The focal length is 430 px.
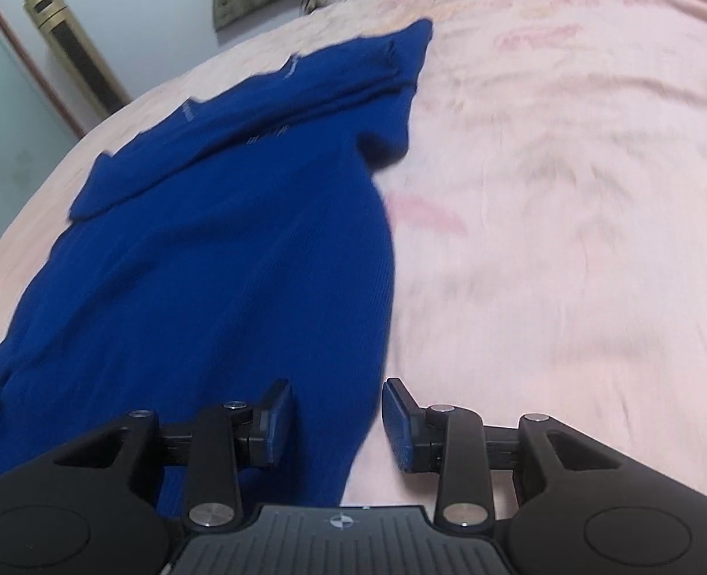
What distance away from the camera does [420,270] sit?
0.195m

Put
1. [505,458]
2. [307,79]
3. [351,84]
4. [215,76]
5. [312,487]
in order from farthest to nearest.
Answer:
1. [215,76]
2. [307,79]
3. [351,84]
4. [312,487]
5. [505,458]

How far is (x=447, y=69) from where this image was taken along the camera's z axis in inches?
12.63

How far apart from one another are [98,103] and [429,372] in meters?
1.542

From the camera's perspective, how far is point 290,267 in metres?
0.218

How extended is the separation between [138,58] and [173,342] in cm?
162.6

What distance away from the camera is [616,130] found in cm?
19.9

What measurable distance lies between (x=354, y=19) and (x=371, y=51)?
0.238 m

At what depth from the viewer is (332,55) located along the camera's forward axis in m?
0.425

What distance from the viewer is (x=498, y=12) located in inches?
14.33

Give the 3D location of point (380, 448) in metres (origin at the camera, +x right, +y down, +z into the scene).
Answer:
(0.010, 0.056, 0.145)

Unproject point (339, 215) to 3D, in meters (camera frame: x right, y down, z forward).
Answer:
(-0.008, -0.038, 0.230)

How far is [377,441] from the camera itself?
147 millimetres

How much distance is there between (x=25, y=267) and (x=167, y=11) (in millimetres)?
1297

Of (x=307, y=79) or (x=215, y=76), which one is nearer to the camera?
(x=307, y=79)

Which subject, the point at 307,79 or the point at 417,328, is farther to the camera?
the point at 307,79

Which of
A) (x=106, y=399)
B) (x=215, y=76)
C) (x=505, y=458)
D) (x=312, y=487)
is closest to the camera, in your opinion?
(x=505, y=458)

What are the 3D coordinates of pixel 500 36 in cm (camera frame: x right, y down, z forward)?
(13.4, -22.6, 32.8)

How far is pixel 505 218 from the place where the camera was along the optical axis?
7.60 inches

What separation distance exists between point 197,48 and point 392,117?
58.06 inches

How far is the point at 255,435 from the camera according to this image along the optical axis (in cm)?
9.6

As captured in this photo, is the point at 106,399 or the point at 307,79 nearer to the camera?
the point at 106,399
